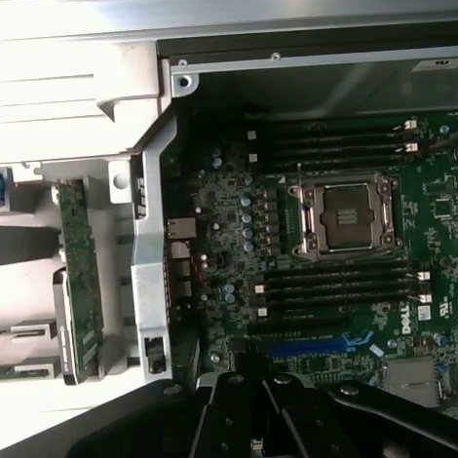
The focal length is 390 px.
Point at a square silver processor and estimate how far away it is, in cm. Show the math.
Position in the image: (411, 377)
Edges: (386, 386), (436, 381)
Size in pixels = sqrt((436 - 386)^2 + (386 - 381)^2) = 50 px
True size ≈ 4.5 cm
Distance = focal length * true size / size in pixels = 390 * 4.5 / 50 = 35.1 cm
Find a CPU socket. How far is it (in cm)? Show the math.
Position in the image: (346, 209)
Edges: (301, 220), (391, 214)
Size in pixels = sqrt((391 - 301)^2 + (220 - 214)^2) = 90 px
True size ≈ 8.4 cm
Distance = focal length * true size / size in pixels = 390 * 8.4 / 90 = 36.4 cm
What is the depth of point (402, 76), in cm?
26.6
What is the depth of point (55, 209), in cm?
36.3
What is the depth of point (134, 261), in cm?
20.5
